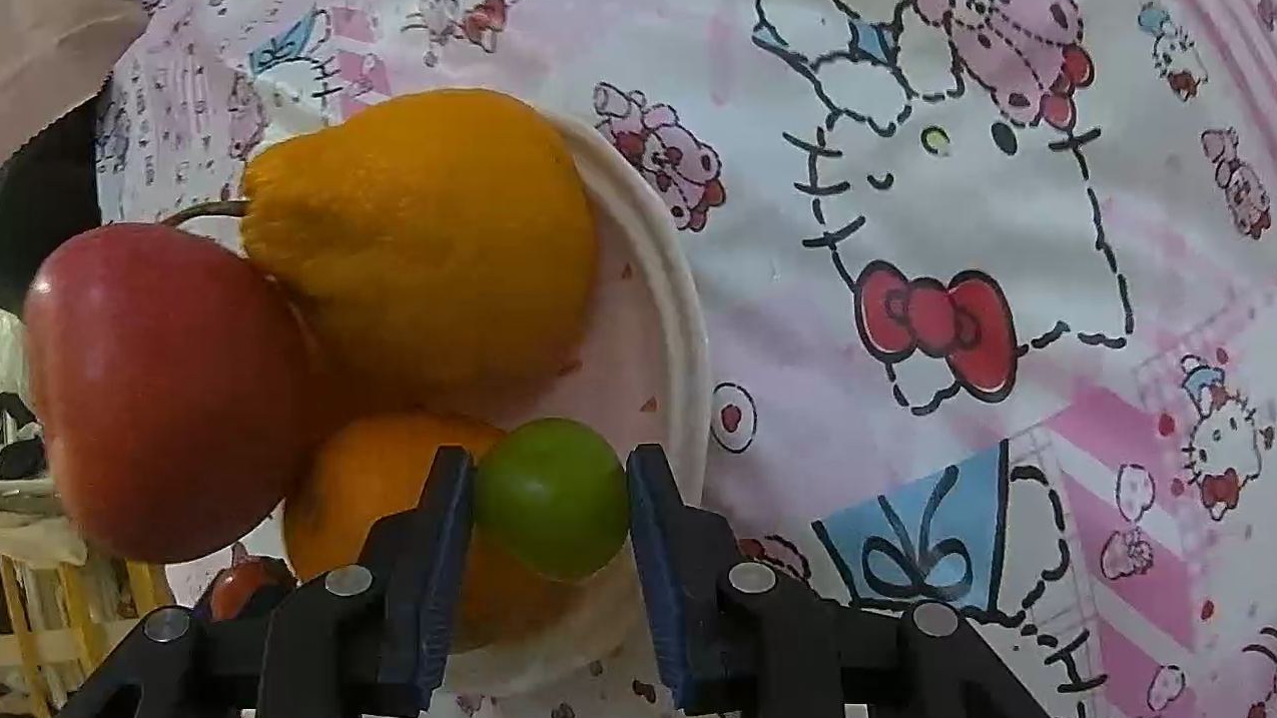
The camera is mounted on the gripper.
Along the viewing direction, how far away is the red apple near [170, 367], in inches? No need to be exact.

4 inches.

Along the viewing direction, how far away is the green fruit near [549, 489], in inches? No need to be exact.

4 inches.

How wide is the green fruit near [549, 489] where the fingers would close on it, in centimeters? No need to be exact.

That'd be about 3 centimeters.

